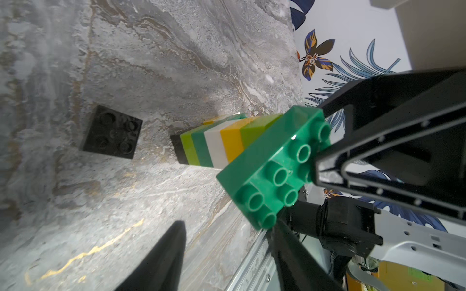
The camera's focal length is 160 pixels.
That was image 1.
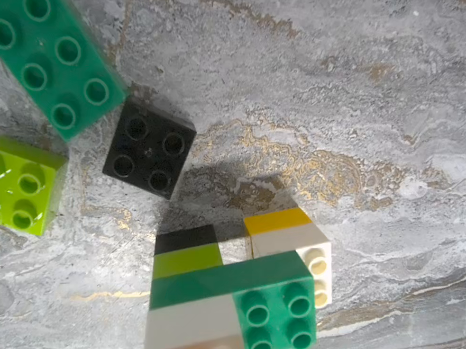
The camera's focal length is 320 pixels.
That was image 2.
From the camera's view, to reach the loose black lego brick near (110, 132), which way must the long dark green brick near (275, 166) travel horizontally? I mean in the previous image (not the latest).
left

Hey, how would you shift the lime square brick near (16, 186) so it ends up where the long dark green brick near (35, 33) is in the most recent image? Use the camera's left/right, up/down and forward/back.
right by 0.017 m, up by 0.051 m, back by 0.017 m

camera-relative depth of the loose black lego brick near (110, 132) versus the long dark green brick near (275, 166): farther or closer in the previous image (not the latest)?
farther

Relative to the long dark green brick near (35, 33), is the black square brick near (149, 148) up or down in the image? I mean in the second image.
down

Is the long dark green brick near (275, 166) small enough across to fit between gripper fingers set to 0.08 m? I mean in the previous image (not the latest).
yep

